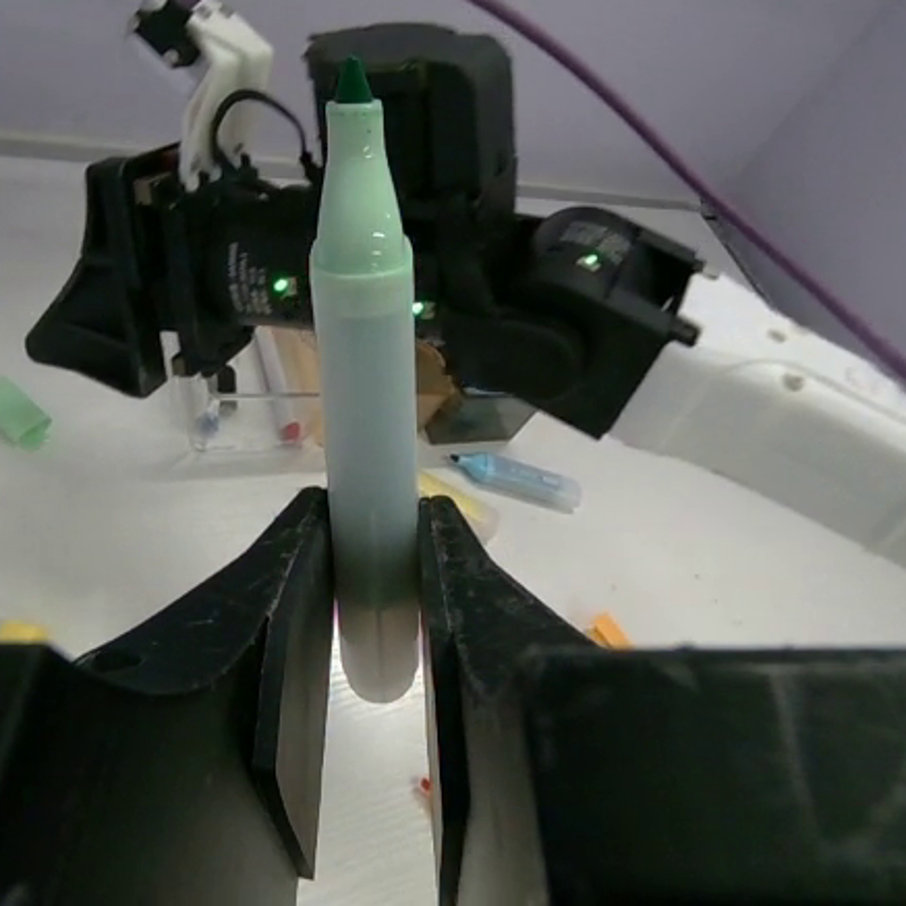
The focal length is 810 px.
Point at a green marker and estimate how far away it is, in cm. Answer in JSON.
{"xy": [367, 409], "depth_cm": 11.8}
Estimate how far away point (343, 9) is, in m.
0.636
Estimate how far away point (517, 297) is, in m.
0.286
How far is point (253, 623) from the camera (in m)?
0.086
